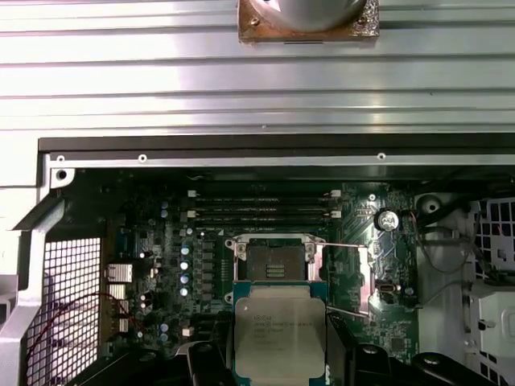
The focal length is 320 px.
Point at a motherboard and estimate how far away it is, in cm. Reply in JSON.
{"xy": [172, 269], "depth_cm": 32.9}
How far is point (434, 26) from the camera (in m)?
0.35
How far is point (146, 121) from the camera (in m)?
0.36
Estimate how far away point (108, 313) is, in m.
0.30
